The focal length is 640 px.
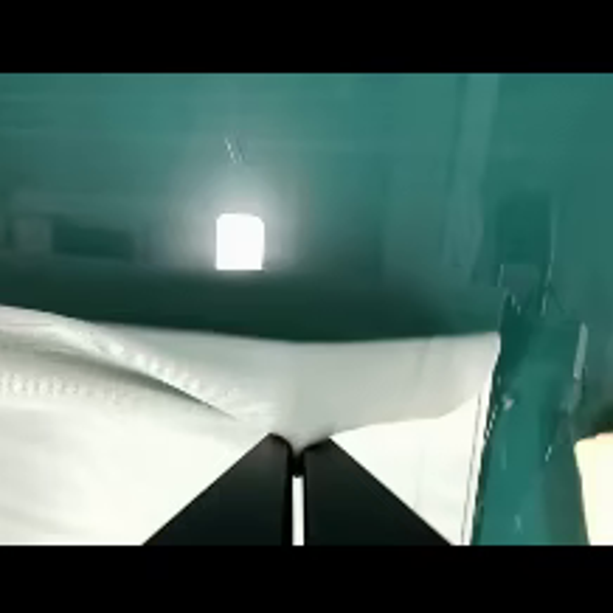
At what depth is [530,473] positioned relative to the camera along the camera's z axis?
0.28m

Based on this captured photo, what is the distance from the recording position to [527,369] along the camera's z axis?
0.27 metres

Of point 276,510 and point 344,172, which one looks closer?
point 276,510

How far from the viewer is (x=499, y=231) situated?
262 mm

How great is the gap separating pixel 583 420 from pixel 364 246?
11.3 cm

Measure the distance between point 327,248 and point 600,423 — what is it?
0.427 ft

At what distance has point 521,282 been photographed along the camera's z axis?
0.862ft

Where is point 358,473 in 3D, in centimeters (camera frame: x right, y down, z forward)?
(1.1, 3.4, 13.1)

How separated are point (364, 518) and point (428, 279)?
0.17 metres

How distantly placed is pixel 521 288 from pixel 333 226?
0.08 m

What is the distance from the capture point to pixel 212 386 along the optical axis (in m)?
0.27

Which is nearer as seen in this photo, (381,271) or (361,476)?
(361,476)

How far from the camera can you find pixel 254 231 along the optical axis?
28.0cm

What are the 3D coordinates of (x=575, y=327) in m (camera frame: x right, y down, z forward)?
(0.105, 0.009, 0.261)

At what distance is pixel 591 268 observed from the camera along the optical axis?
258 millimetres

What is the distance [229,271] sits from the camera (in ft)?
0.93

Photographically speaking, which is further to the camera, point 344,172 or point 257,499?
point 344,172

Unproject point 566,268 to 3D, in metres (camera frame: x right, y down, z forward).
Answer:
(0.100, -0.014, 0.259)

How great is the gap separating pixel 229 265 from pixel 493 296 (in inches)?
4.38

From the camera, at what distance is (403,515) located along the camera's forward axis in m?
0.11
